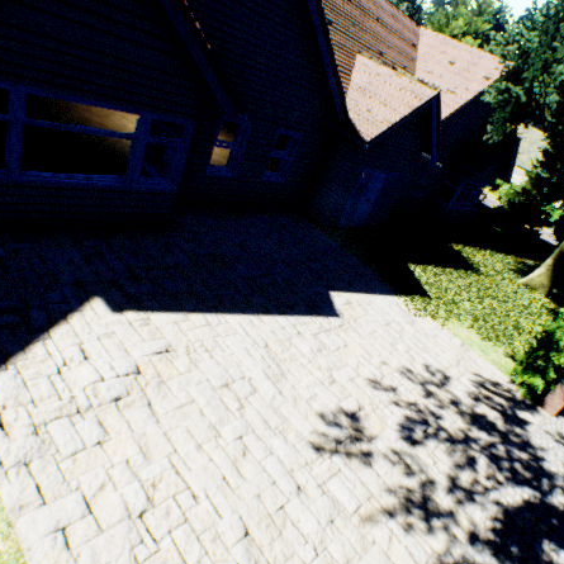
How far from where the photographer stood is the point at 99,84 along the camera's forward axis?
753 cm

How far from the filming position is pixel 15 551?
158 inches

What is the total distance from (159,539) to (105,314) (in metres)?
3.74

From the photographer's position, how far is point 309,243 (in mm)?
12536

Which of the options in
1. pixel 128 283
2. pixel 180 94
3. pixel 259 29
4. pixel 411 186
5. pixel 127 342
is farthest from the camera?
pixel 411 186

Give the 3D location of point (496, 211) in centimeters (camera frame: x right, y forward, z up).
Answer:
(1399, 2508, 461)

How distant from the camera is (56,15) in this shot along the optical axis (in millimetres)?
6638

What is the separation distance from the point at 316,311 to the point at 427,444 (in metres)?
3.77

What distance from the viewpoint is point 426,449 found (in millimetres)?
6818

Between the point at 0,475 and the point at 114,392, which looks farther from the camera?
the point at 114,392

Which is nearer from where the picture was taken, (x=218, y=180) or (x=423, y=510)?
(x=423, y=510)

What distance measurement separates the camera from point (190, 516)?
4.73 meters

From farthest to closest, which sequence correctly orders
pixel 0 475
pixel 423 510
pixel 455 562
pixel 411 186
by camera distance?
pixel 411 186 > pixel 423 510 > pixel 455 562 > pixel 0 475

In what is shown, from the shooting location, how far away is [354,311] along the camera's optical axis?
10021 millimetres

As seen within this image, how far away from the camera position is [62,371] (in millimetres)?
5844

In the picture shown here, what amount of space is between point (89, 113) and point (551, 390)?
16.6 metres

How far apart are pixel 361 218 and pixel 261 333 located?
924cm

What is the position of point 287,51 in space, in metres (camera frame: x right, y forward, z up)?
(0.19, 10.69, 5.93)

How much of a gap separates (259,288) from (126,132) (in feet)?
29.3

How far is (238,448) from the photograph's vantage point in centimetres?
568

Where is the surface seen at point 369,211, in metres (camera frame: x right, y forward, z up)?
(3.51, 15.79, 2.79)

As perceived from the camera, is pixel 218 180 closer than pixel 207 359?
No

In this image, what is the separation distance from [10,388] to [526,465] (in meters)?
8.60
